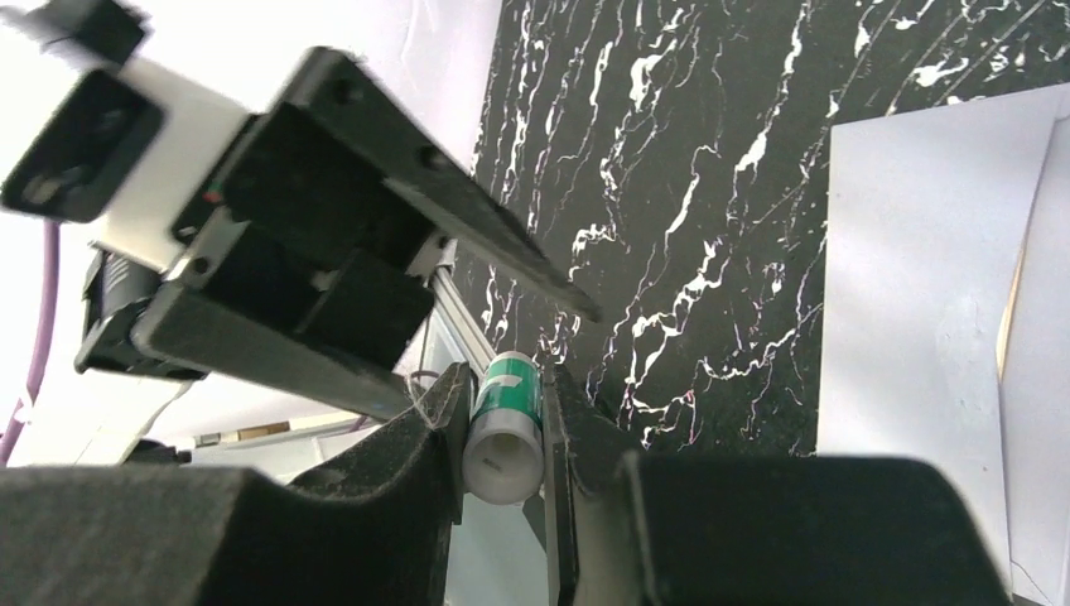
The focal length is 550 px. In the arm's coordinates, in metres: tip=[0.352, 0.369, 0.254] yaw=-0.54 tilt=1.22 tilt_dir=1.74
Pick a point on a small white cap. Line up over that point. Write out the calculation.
Small white cap: at (502, 448)
Spot straight below the gripper: (925, 322)
Gap right in the image ≈ 0.013 m (measured parallel to the ground, though from here the point appears left of the landing spot)
Gap up in the image ≈ -0.017 m
Image right, in the arm's axes = (cos(yaw), sin(yaw)) = (cos(-0.54), sin(-0.54)) = (0.858, -0.514)
Image up, in the arm's axes = (-sin(yaw), cos(yaw)) = (0.514, 0.858)
Move = gap right × image right + gap up × image up = 0.013 × (0.858, -0.514) + (-0.017) × (0.514, 0.858) = (0.002, -0.021) m
Goal = tip + move = (0.352, 0.369) + (0.002, -0.021) = (0.354, 0.348) m
Length of the move = √(0.002² + (-0.021)²) = 0.021 m
Lined up before moving (within 0.02 m)? 0.021 ≥ 0.02, so no
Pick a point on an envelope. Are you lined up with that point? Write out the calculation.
Envelope: at (938, 171)
Spot straight below the gripper: (925, 322)
Gap right in the image ≈ 0.003 m
Gap up in the image ≈ 0.072 m
Image right, in the arm's axes = (cos(yaw), sin(yaw)) = (cos(-0.54), sin(-0.54)) = (0.858, -0.514)
Image up, in the arm's axes = (-sin(yaw), cos(yaw)) = (0.514, 0.858)
Move = gap right × image right + gap up × image up = 0.003 × (0.858, -0.514) + 0.072 × (0.514, 0.858) = (0.040, 0.060) m
Goal = tip + move = (0.352, 0.369) + (0.040, 0.060) = (0.392, 0.429) m
Length of the move = √(0.040² + 0.060²) = 0.072 m
Lined up (within 0.02 m)? 0.072 ≥ 0.02, so no
